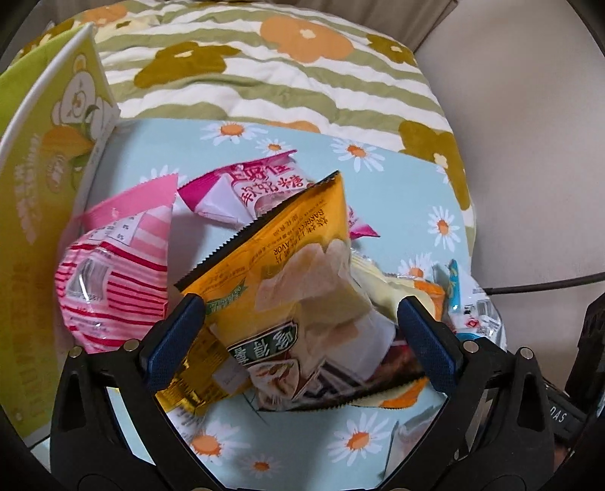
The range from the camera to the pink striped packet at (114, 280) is 3.4 inches.
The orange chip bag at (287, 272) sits 3.6 inches from the camera.
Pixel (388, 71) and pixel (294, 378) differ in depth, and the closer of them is pixel (294, 378).
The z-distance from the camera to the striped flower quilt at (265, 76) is 17.9 inches.
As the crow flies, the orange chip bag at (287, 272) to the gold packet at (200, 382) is 3.5 inches.
